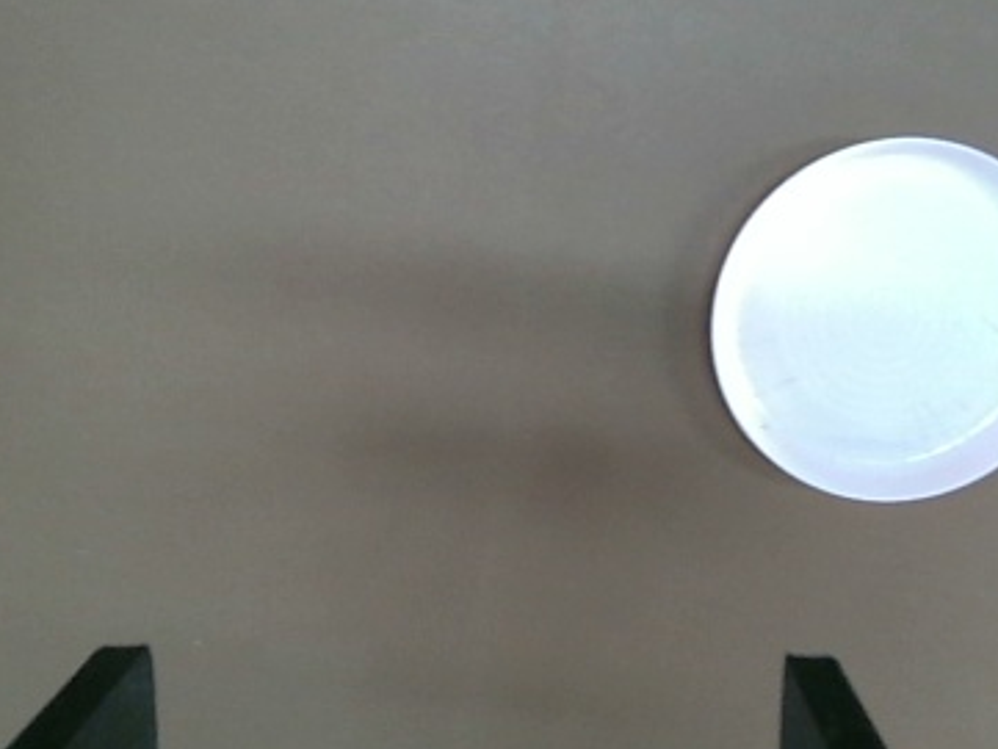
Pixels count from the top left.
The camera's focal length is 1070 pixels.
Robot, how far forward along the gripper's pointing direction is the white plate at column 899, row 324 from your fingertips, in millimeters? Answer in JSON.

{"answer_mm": 383}

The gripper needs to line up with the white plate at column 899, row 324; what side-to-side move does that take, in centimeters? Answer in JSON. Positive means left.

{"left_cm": -19.4}

